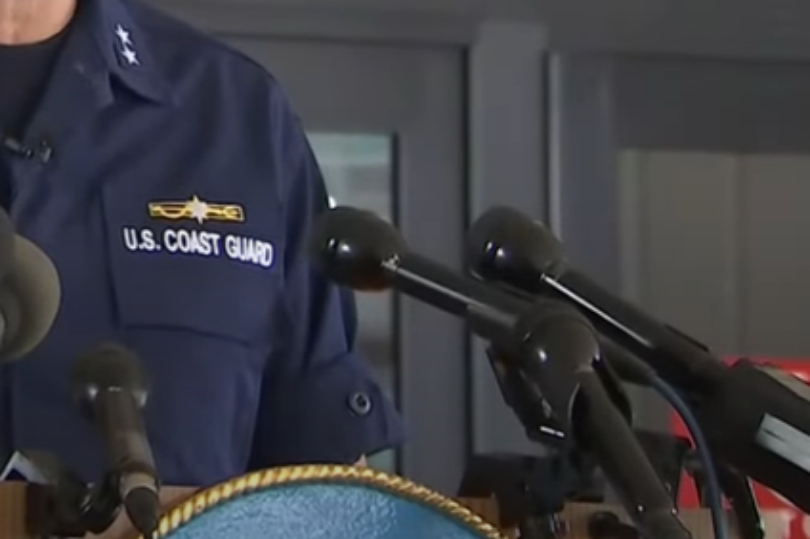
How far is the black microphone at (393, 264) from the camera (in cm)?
769.6
